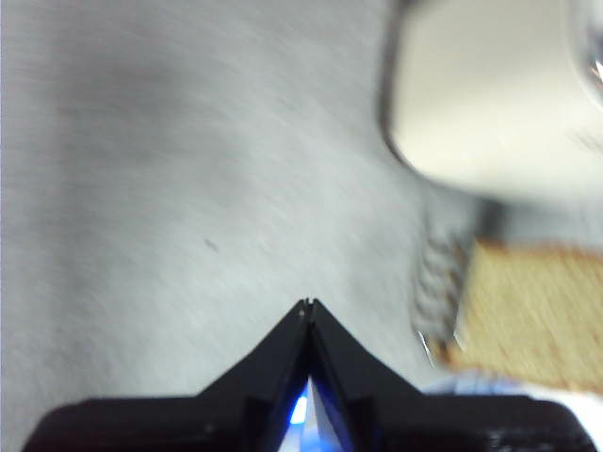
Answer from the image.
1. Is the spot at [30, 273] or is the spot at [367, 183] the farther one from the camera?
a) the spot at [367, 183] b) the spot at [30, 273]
a
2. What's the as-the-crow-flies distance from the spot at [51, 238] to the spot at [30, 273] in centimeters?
2.3 centimetres
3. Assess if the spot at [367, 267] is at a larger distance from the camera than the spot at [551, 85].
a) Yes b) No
a
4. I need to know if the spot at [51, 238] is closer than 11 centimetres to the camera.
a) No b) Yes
a
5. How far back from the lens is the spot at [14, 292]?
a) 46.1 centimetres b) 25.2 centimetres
b
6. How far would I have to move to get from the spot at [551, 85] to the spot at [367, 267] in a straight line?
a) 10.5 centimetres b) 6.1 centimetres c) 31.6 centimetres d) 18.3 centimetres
d
